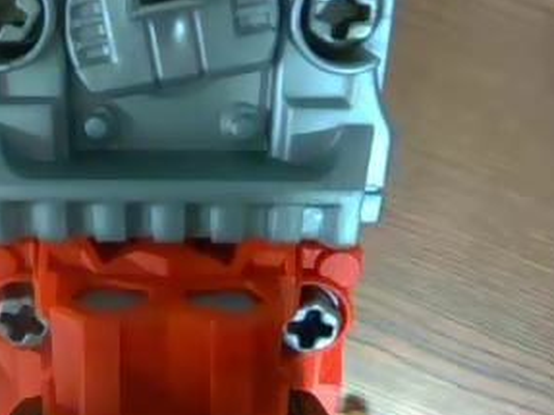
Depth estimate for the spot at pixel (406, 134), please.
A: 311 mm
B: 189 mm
A: 311 mm
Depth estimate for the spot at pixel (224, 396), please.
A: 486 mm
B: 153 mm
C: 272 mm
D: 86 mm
D: 86 mm
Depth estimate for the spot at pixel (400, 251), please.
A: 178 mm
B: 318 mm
B: 318 mm
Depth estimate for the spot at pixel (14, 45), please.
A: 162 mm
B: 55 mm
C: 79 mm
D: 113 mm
C: 79 mm
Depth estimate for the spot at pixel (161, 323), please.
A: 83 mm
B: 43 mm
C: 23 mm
A: 83 mm
